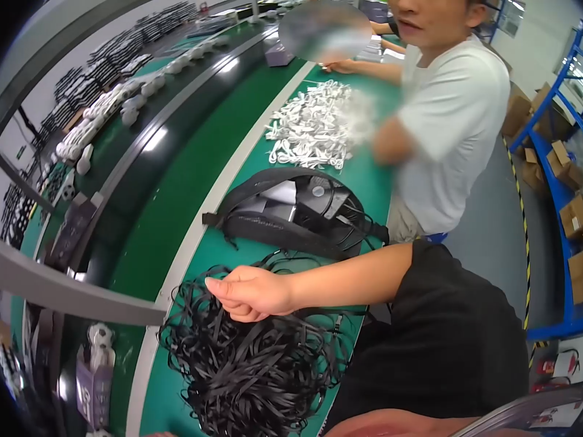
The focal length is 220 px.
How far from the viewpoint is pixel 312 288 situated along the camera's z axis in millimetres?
287

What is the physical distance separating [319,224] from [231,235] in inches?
6.58

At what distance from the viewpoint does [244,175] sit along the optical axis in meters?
0.49

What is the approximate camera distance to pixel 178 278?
0.40 metres

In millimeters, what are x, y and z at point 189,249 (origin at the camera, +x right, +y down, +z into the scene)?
(-212, 63, 426)

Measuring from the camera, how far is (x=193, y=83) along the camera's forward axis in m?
0.72

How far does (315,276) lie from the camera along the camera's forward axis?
296mm

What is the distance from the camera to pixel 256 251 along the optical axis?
16.27 inches

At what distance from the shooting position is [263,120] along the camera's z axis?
1.877 ft

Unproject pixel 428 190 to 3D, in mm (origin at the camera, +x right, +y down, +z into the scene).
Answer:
(371, -79, 524)

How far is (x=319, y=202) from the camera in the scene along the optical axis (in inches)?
15.21

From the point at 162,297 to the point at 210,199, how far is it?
0.24m

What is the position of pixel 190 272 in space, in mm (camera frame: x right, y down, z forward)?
(-198, 104, 399)

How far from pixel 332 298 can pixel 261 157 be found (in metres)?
0.36

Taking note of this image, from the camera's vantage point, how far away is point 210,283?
246 millimetres
